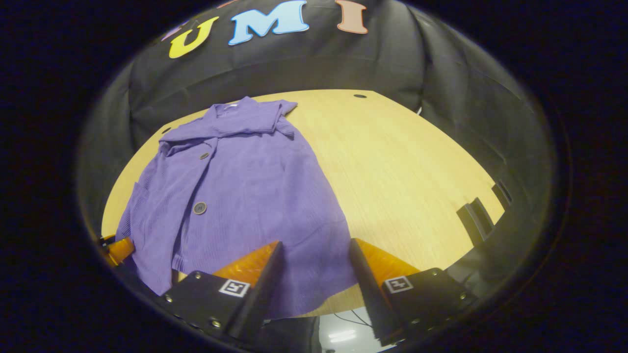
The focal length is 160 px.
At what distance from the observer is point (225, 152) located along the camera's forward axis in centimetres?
23.8

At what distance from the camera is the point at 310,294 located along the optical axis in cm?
9.9

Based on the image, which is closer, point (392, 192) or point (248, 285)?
point (248, 285)

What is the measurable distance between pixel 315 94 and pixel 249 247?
59.5cm

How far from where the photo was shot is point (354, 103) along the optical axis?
17.27 inches

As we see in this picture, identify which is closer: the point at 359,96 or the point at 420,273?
the point at 420,273

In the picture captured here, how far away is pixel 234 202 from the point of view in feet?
0.542

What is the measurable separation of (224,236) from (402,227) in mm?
191

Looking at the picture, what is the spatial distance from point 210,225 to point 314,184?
134 mm

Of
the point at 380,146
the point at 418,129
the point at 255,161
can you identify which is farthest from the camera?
the point at 418,129

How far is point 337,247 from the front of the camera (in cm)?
13.1

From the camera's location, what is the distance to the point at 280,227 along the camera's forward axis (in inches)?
5.70

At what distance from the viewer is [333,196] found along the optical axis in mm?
174

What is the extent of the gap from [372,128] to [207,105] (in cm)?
73.7

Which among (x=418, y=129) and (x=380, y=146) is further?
(x=418, y=129)

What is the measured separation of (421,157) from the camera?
0.239m

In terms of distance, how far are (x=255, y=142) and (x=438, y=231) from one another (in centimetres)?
31.6

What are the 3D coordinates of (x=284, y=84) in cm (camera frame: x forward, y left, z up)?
(55.2, 13.2, 47.5)

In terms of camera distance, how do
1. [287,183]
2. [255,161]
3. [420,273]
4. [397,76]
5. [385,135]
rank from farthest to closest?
[397,76]
[385,135]
[255,161]
[287,183]
[420,273]

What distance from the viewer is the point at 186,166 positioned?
0.701ft

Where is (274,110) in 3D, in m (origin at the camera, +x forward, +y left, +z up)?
(0.315, 0.091, 0.180)

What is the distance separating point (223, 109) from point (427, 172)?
62.7 cm

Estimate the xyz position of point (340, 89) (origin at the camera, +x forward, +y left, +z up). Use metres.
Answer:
(0.607, -0.116, 0.479)
